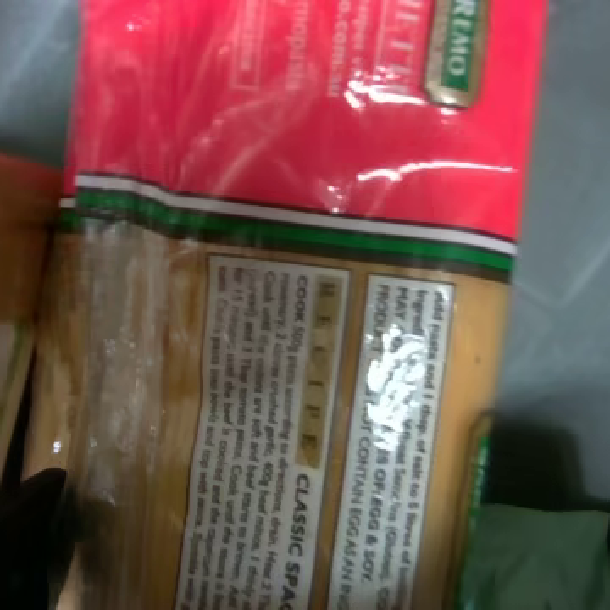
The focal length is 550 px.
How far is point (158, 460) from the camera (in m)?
0.075
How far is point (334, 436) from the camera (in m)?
0.071
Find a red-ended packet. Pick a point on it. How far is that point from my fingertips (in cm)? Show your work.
Where the fingertips would meet: at (329, 500), depth ≈ 9.5 cm
Red-ended packet: at (273, 316), depth ≈ 7.1 cm
Forward = object depth − fingertip depth = 7.1 − 9.5 = -2.4 cm
Right of the fingertips ≈ -0.7 cm
Down from the fingertips ≈ -3.2 cm
Total distance = √(forward² + right² + down²) = √((-2.4)² + (-0.7)² + (-3.2)²) = 4.1 cm
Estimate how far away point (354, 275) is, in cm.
7.1
